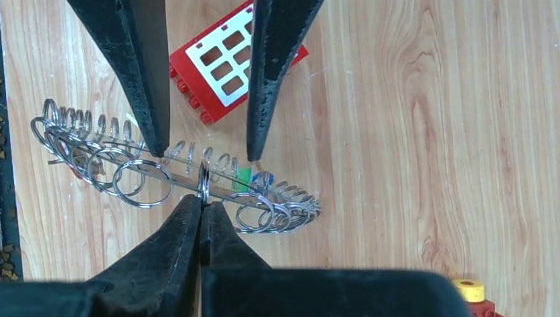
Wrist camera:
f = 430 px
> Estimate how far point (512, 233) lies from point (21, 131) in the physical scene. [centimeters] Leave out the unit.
45.2
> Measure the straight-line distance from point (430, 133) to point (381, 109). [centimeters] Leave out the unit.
5.2
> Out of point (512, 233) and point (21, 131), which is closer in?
point (21, 131)
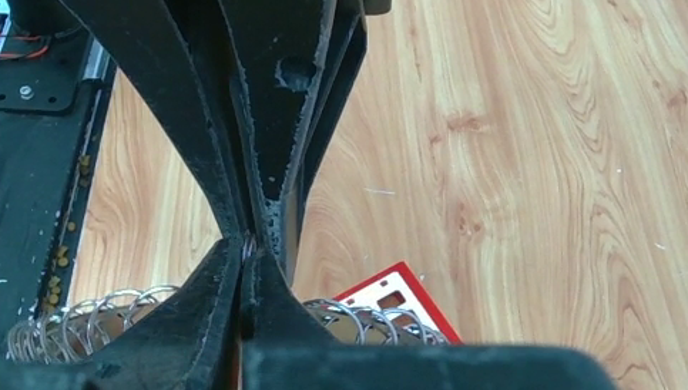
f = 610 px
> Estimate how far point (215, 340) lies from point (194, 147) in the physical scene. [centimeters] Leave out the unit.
6.1
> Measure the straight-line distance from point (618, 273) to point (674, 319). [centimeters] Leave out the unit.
4.3
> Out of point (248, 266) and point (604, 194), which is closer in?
point (248, 266)
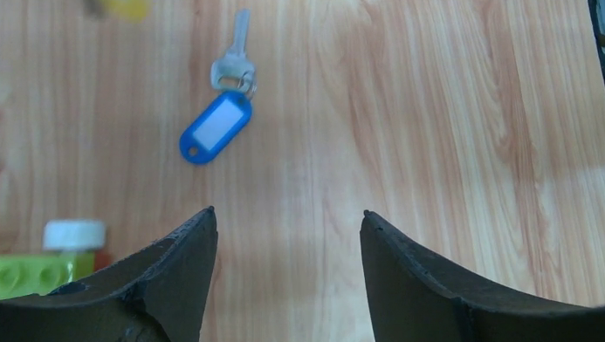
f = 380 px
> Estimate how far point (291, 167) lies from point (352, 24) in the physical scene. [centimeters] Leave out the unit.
9.8
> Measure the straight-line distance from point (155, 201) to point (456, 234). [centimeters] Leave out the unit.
17.1
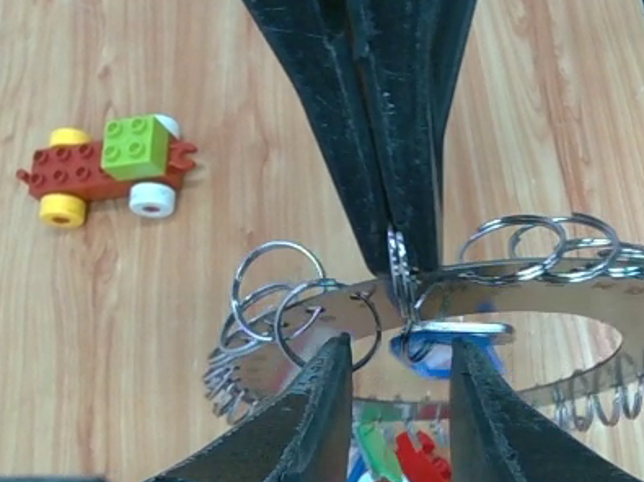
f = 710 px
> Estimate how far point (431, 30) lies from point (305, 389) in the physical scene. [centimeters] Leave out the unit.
6.0
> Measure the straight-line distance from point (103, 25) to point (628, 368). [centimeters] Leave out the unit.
49.0
